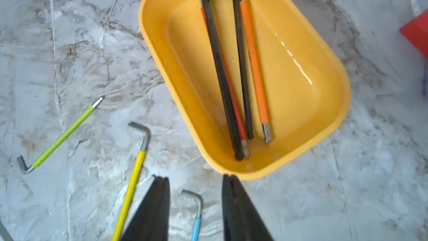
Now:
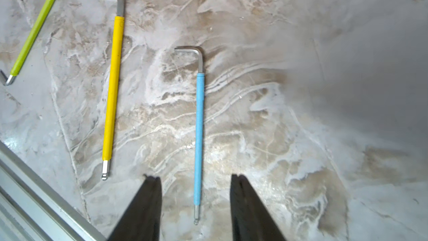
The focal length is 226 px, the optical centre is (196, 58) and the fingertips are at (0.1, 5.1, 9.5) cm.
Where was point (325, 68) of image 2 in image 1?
out of view
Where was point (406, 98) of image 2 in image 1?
out of view
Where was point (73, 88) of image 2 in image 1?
[87, 195]
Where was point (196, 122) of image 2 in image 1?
out of view
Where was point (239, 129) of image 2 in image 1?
out of view
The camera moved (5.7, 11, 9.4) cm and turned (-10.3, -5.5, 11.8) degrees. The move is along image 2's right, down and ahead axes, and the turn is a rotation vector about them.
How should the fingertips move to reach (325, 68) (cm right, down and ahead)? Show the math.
In image 1: out of view, so can't triangulate
Depth ~ 17.2 cm
Right of the camera = (x - centre x) * depth / focal length = (325 - 196) * 17.2 / 226 = 9.8 cm
Down from the camera = (y - centre y) * depth / focal length = (68 - 58) * 17.2 / 226 = 0.8 cm
Offset = (right, down, depth) - fingertips = (9.8, 0.8, 17.2) - (0.1, 5.1, 9.5) = (9.7, -4.3, 7.7) cm
Between the fingers? no
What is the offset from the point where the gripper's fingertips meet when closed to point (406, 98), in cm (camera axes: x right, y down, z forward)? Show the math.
In image 1: out of view, so can't triangulate
Depth ~ 15.5 cm
Right of the camera = (x - centre x) * depth / focal length = (406 - 196) * 15.5 / 226 = 14.4 cm
Down from the camera = (y - centre y) * depth / focal length = (98 - 58) * 15.5 / 226 = 2.7 cm
Offset = (right, down, depth) - fingertips = (14.4, 2.7, 15.5) - (0.1, 5.1, 9.5) = (14.3, -2.4, 6.0) cm
Between the fingers? no
